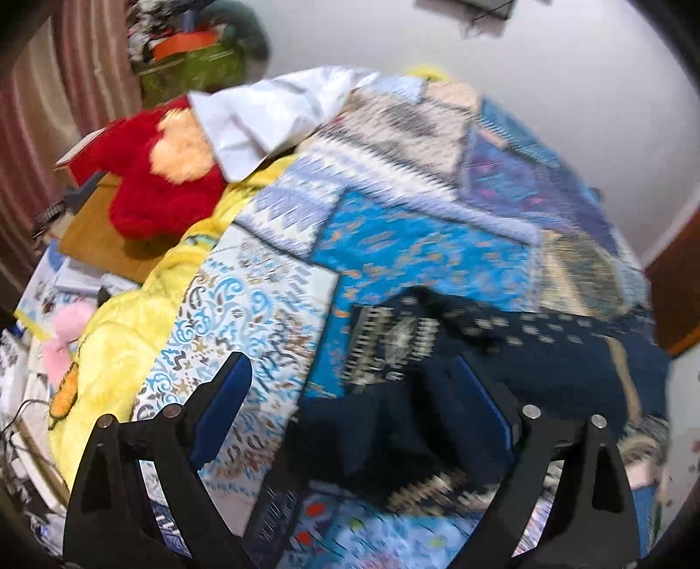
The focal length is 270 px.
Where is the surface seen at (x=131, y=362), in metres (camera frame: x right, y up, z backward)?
(-0.161, -0.059, -0.142)

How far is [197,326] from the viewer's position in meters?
0.172

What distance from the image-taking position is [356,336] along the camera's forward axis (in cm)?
23.3

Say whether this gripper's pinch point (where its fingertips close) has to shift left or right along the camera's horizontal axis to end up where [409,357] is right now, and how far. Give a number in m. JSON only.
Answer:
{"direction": "right", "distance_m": 0.053}

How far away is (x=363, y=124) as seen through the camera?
398 mm

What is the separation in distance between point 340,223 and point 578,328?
305mm

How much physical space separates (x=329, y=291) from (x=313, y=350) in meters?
0.058

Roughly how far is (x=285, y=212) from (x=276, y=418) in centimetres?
19.6

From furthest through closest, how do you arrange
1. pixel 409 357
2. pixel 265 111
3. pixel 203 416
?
pixel 265 111, pixel 409 357, pixel 203 416

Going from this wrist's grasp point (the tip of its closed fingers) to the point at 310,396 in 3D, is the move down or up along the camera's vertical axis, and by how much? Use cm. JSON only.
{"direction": "down", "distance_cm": 5.7}

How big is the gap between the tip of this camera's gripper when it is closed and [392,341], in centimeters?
11.3

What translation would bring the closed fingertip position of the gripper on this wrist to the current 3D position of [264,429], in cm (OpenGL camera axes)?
(-6.3, -7.3, -3.9)

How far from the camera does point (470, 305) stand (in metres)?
0.245

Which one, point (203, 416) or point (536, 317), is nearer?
point (203, 416)

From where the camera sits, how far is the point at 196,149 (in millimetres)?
294

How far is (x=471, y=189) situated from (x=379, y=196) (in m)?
0.183

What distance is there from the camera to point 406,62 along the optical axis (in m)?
0.947

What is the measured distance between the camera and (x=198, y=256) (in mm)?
211

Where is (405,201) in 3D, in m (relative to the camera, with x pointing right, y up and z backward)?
(0.068, 0.100, -0.319)

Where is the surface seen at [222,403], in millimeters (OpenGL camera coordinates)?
(-45, -43, -80)

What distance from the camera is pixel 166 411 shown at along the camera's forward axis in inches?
2.62

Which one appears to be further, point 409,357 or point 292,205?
point 292,205

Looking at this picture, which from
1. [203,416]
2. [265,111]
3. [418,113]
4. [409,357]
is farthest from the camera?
[418,113]

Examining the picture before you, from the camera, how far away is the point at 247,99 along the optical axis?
0.366 m

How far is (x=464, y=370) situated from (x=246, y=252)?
19.6 cm

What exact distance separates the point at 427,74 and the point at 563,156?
0.869 m
